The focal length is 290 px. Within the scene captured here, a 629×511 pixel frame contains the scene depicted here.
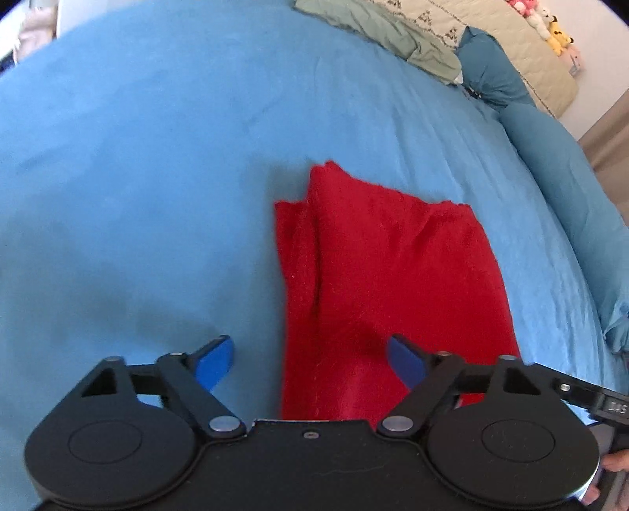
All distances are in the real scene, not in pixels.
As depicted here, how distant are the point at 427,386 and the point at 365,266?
11.5cm

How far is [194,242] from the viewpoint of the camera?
169 mm

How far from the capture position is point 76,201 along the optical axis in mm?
142

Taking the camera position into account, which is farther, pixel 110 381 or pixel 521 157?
pixel 521 157

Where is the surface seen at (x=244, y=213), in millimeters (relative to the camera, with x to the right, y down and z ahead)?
(-46, -43, 195)

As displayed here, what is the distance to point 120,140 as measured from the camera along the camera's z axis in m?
0.18

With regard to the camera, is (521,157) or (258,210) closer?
(258,210)

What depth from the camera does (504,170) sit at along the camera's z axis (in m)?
0.54

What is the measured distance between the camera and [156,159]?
0.18m

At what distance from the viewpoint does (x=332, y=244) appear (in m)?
0.18

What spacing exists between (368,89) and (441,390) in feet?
1.62

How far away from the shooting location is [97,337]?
0.394 ft

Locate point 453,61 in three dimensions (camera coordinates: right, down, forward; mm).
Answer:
(516, -782, 758)

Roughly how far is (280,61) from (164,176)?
0.979ft

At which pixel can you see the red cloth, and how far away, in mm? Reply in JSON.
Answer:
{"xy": [377, 283], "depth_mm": 185}

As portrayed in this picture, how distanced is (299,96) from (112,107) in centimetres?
21.5

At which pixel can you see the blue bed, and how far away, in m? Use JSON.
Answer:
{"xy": [138, 177], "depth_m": 0.171}

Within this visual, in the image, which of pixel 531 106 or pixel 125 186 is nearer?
pixel 125 186

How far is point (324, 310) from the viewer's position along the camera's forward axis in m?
0.17
